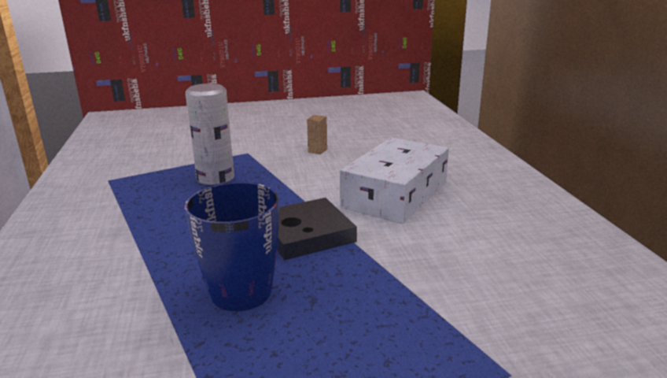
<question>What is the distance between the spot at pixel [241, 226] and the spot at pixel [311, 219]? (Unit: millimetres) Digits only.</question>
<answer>176</answer>
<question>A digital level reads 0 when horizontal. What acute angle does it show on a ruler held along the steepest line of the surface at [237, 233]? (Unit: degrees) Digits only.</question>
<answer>88</answer>
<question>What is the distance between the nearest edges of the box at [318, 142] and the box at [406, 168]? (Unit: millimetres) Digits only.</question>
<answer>124</answer>
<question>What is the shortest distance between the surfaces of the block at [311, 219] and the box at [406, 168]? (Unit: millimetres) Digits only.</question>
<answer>21</answer>
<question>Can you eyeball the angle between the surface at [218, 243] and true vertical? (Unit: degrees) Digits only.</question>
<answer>4</answer>
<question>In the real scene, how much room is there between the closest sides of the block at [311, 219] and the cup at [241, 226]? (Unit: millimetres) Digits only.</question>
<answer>35</answer>
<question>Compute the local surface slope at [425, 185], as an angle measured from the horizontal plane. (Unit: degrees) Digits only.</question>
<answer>90</answer>
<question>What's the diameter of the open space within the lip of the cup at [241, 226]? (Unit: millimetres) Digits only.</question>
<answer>79</answer>
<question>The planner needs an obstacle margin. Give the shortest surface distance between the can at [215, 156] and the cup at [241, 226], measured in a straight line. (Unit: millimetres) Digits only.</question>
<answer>219</answer>
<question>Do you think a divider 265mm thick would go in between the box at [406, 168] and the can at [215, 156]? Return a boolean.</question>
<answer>false</answer>
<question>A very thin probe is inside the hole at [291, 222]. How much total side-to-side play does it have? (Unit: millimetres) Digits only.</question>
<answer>24</answer>
